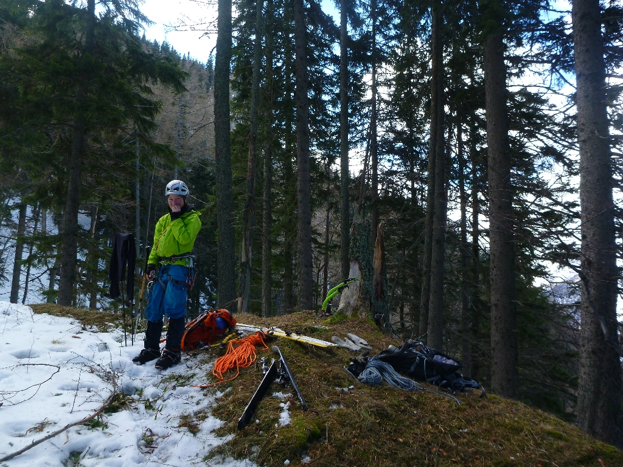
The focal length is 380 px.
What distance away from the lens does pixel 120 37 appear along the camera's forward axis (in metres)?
11.6

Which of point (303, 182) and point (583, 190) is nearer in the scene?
point (583, 190)

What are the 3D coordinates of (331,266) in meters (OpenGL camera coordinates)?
(1.53, -2.52, -29.09)

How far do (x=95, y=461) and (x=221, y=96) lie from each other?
779 centimetres

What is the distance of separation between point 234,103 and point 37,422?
1356cm

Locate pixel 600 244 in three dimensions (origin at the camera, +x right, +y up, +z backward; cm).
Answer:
(447, -16, -580)

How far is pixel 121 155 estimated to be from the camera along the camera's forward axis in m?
11.8

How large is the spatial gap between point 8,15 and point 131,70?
8.81m

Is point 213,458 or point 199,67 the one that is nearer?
point 213,458

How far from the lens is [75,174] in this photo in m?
11.2

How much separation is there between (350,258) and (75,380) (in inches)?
212

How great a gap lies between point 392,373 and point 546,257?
354cm

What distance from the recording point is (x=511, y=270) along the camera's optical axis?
839 cm

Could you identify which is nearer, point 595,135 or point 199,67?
point 595,135

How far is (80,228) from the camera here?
38.6ft

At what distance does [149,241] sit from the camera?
100 ft

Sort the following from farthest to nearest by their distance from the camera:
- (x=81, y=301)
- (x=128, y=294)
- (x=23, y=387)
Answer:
(x=81, y=301) > (x=128, y=294) > (x=23, y=387)

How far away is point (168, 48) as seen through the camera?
2055 inches

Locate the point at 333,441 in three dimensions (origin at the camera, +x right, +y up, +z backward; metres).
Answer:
(0.18, -1.73, -3.12)

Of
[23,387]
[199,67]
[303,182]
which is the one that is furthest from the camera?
[199,67]

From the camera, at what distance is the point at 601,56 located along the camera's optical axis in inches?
239

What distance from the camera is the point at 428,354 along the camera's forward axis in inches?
196

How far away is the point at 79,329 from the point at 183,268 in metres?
2.42
